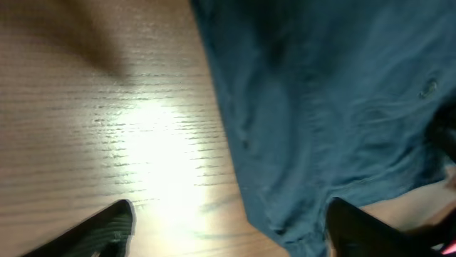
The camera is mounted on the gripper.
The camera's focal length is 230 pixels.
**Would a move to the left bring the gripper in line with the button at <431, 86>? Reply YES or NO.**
NO

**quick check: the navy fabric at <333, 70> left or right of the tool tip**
Right for the navy fabric.

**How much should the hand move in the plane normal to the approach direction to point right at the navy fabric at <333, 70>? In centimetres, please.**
Move 7.2 cm right and 3.8 cm up.

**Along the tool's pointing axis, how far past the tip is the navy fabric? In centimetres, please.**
Around 9.0 cm to go.

